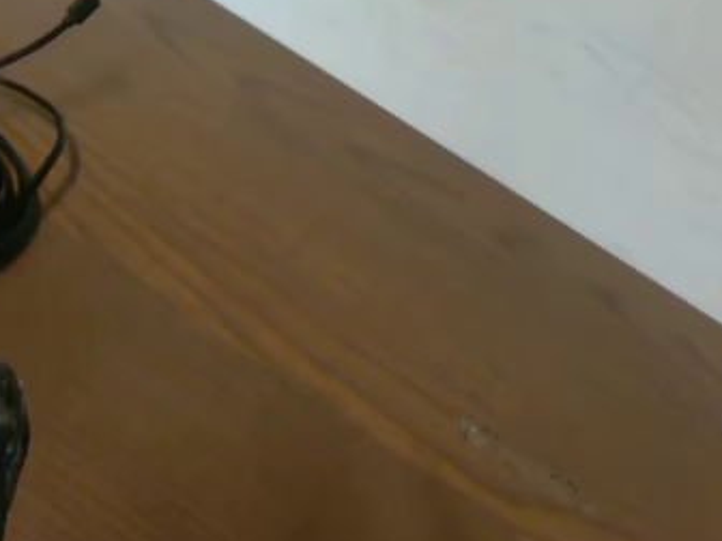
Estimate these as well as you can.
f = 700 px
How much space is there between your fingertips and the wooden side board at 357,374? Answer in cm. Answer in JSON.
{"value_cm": 26.3}
